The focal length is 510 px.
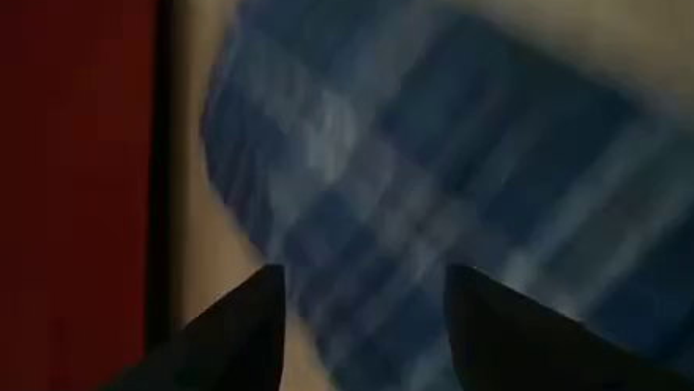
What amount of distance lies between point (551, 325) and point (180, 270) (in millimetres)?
368

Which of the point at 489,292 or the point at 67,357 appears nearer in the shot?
the point at 489,292

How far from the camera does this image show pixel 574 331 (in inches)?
2.96

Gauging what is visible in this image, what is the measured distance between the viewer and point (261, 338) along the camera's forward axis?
0.077 meters

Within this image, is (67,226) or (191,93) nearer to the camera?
(67,226)

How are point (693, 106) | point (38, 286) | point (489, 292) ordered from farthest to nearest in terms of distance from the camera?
point (38, 286) → point (693, 106) → point (489, 292)

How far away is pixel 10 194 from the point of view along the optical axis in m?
0.325

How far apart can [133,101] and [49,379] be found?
0.220m

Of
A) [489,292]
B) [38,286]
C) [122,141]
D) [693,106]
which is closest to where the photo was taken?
[489,292]

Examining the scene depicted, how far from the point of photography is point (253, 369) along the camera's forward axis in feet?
0.239

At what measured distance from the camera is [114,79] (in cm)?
41.0

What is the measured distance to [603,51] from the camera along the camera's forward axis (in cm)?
19.1

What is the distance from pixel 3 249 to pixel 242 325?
1.030 feet

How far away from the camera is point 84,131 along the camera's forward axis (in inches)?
14.86

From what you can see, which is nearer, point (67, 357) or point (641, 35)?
point (641, 35)

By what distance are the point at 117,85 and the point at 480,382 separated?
1.320 feet

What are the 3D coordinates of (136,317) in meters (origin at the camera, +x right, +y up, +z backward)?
(-0.153, -0.089, -0.364)

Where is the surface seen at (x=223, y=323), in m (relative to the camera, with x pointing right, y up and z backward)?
(-0.019, -0.019, -0.075)

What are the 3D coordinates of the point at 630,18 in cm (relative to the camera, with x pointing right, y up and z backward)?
(10.2, 6.4, -18.7)

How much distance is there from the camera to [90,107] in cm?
38.7

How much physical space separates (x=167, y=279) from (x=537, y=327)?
0.387m

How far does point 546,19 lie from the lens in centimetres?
21.2
